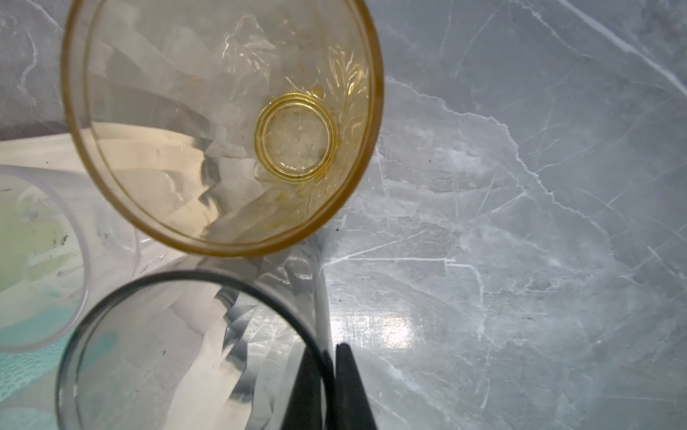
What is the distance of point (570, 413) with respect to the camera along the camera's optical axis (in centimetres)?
24.9

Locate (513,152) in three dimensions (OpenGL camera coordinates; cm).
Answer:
(12.9, 4.5, -21.2)

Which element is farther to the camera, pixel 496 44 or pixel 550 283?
pixel 550 283

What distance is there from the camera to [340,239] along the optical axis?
218 millimetres

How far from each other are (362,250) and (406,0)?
6.94 inches

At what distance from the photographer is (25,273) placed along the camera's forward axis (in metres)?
0.15

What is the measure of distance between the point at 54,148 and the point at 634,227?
45.0 centimetres

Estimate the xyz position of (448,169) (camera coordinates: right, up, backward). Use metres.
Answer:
(0.080, 0.033, -0.213)

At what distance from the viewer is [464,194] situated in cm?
21.6

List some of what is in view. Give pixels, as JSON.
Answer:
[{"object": "amber tumbler", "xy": [222, 114]}, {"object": "tall smoky grey tumbler", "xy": [164, 366]}]

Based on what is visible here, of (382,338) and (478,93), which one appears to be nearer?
(478,93)

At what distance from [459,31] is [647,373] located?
305 mm

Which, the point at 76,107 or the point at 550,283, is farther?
the point at 550,283

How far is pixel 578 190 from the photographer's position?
0.22m

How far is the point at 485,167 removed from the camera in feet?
0.70

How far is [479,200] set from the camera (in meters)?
0.22

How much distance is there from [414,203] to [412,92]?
7.9cm

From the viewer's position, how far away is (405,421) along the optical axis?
246 mm
